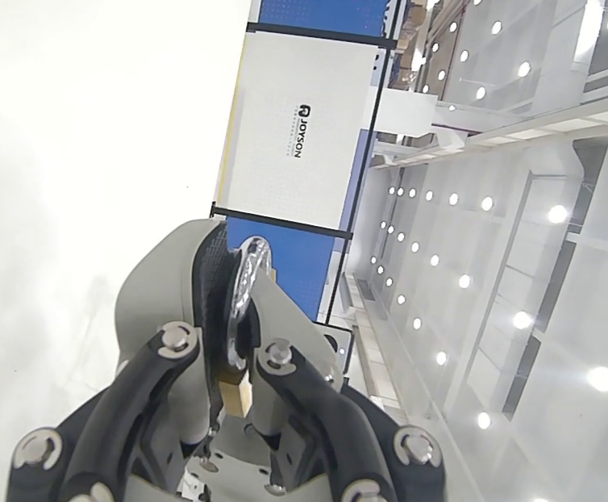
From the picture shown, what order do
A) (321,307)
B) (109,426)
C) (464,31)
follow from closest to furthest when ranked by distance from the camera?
(109,426) → (321,307) → (464,31)

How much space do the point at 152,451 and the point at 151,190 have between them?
13.47 inches

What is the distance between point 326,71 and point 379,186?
15.462 ft

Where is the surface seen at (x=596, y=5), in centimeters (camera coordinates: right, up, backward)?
(311.1, 260.7, -438.5)

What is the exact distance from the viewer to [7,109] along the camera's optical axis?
0.17 metres

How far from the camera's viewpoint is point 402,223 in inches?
286.91

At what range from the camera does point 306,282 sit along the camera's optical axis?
3.11 meters

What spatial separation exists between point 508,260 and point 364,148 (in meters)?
3.65

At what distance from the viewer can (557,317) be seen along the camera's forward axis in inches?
189.42

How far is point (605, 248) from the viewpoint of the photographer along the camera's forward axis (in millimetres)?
4454

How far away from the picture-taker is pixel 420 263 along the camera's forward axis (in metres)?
7.10

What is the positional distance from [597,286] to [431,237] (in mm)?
2745

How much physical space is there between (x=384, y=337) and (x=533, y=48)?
4.65 metres

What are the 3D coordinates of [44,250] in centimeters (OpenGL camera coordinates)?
(-16.8, 0.1, -22.7)

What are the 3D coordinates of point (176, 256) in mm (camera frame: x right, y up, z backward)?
(-36, -1, -106)

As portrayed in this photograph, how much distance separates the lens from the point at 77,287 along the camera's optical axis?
0.28m

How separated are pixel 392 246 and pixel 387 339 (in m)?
1.67

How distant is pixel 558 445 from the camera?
4488 mm

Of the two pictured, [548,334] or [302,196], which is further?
[548,334]

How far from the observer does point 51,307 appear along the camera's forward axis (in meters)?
0.25

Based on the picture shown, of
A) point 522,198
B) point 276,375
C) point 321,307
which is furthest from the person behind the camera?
point 522,198

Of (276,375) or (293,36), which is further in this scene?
(293,36)

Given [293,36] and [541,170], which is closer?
[293,36]
